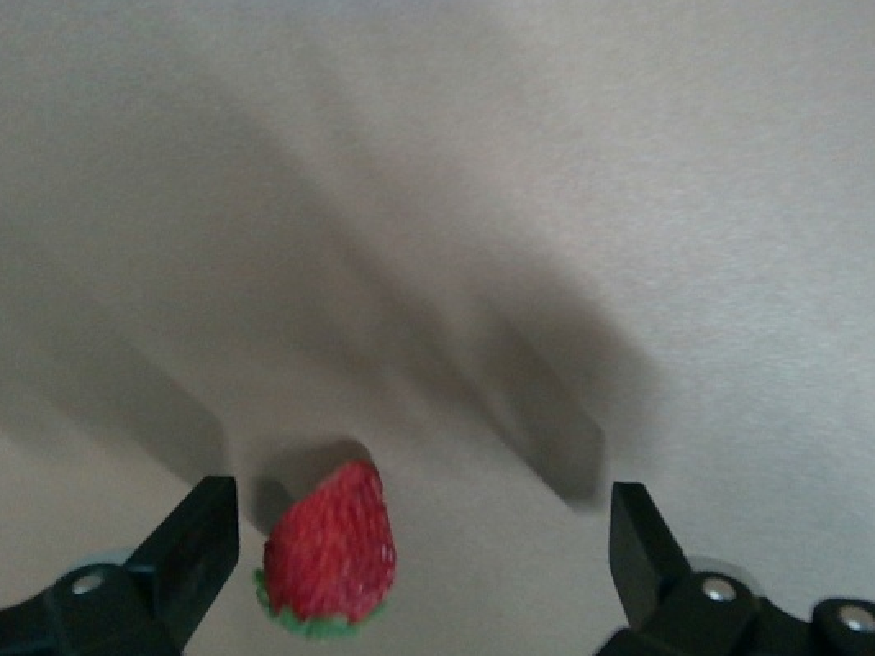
[INFO] the small red strawberry left-right relation to gripper: left
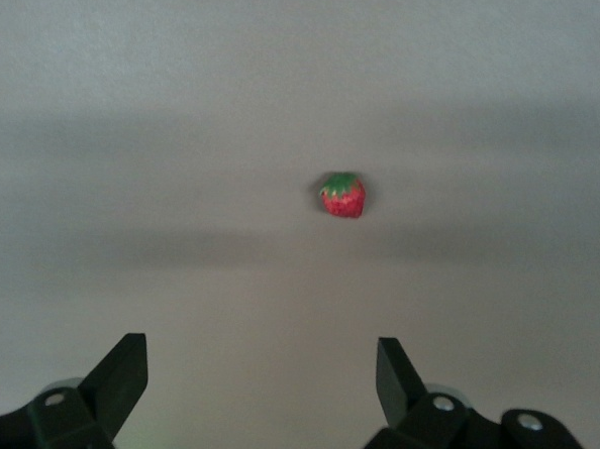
[INFO] the small red strawberry left-right relation to gripper: right
